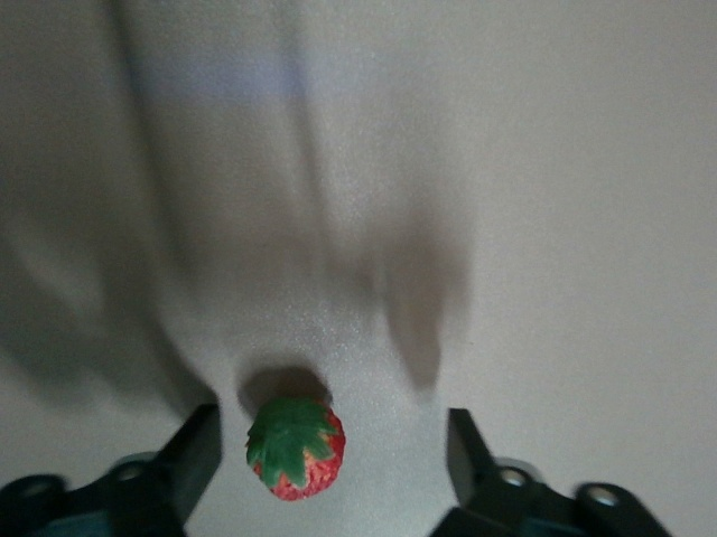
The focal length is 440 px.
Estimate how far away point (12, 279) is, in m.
0.12
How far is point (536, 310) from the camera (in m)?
0.16
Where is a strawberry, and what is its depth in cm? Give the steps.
Location: (297, 441)
Edges: (292, 500), (298, 399)
Size in pixels = sqrt((298 - 292)**2 + (500 - 399)**2) = 101 px
Real size ~ 3.0 cm
Distance = focal length * real size / size in pixels = 440 * 3.0 / 101 = 13.1 cm
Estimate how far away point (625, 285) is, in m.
0.16
